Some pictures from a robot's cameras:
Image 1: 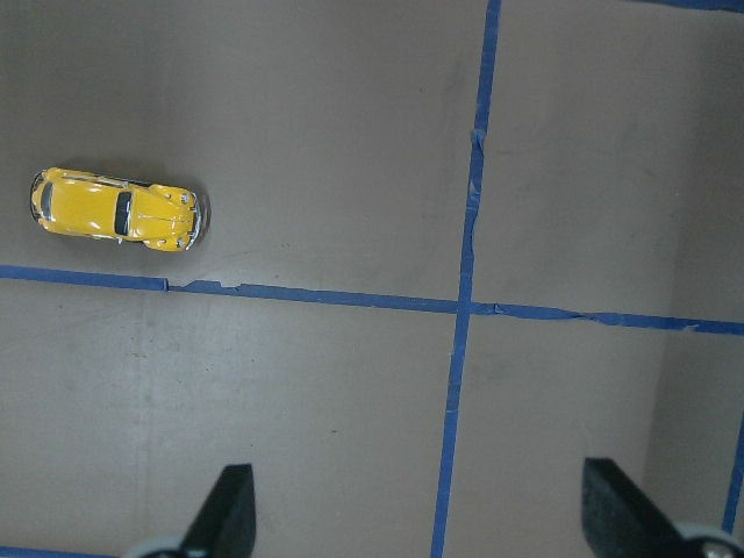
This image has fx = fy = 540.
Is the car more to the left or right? left
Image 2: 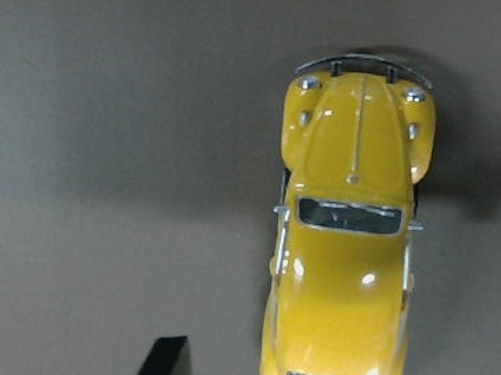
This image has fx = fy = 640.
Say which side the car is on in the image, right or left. right
